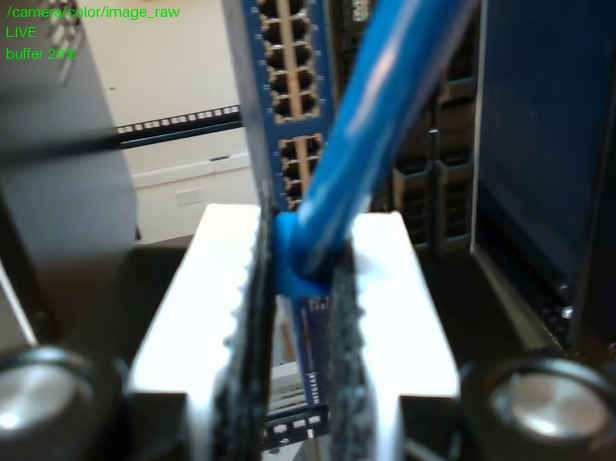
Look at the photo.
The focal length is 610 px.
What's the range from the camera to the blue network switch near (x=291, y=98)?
36.6 centimetres
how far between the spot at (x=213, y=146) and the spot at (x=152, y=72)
54.0 centimetres
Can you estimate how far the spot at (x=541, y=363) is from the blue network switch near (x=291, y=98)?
32.0 centimetres
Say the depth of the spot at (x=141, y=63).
312.0 centimetres
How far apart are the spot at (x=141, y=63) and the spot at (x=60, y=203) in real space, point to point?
283.8 centimetres
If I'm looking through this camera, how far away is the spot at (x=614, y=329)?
52.4 centimetres
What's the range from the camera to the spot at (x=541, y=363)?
6.2 centimetres
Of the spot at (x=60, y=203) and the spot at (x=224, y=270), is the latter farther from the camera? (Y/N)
N
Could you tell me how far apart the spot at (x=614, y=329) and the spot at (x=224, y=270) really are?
52.1 centimetres
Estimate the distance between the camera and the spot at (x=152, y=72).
314.8 centimetres
